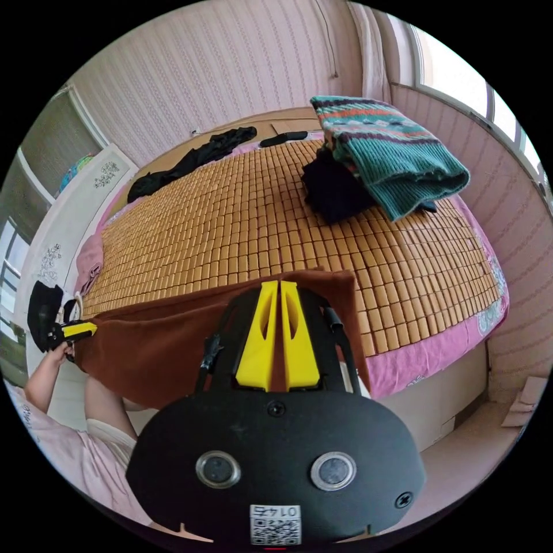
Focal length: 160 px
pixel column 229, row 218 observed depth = 413 mm.
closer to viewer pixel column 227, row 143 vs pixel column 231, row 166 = Pixel column 231, row 166.
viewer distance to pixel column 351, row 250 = 306 mm.
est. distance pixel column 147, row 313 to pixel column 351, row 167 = 579 mm.
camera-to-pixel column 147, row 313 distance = 332 mm.
